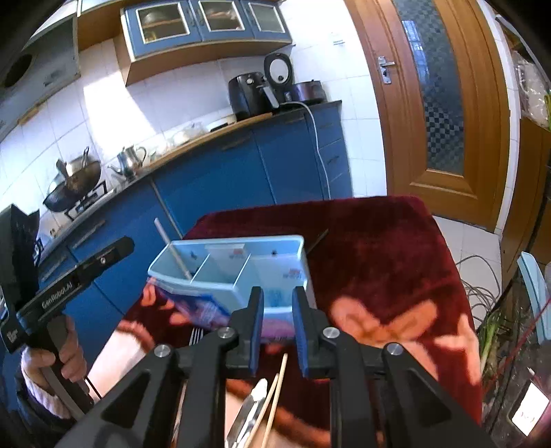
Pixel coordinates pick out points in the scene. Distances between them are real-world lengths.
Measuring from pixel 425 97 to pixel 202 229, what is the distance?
1291 millimetres

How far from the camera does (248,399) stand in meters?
0.18

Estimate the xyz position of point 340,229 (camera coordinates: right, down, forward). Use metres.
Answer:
(0.115, -0.018, 0.369)

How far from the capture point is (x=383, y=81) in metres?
0.85

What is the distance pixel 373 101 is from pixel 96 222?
151.5 centimetres

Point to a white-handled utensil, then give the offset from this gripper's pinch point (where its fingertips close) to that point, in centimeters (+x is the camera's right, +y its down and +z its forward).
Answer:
(258, 393), offset (-1.9, 12.6, 5.1)

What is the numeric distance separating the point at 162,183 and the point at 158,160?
3.26 inches

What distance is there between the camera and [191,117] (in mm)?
1052

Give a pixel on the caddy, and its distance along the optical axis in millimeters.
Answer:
(234, 262), 246 millimeters

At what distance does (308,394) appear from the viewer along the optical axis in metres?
0.17

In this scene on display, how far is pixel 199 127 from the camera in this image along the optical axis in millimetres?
944

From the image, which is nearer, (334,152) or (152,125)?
(152,125)

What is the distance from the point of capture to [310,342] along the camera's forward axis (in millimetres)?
74

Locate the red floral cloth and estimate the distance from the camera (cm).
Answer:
(379, 248), 30.0 cm

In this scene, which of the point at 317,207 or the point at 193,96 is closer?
the point at 317,207

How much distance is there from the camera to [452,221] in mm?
1032

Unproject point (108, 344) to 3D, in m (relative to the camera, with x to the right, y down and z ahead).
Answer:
(-0.333, 0.208, 0.280)

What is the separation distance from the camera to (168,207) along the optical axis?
0.67m

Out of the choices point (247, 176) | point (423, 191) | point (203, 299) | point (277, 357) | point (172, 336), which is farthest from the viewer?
point (423, 191)

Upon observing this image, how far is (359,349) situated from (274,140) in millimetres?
991
